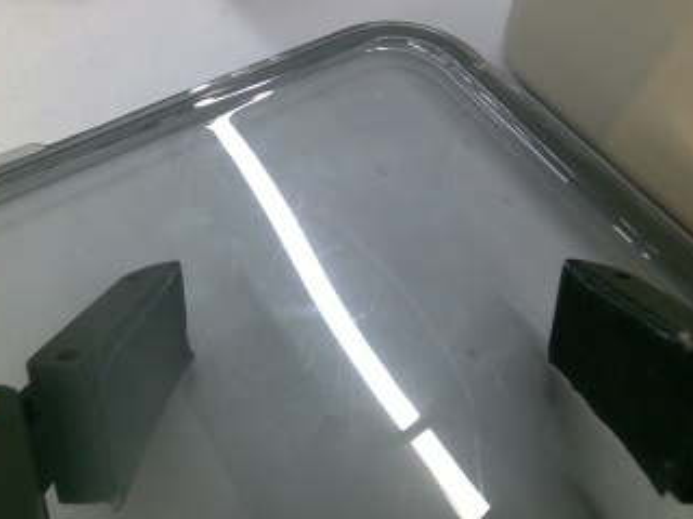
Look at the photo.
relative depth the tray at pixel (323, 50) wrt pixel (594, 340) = 7.3 centimetres
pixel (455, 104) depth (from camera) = 14.3 centimetres
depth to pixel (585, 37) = 12.0 centimetres
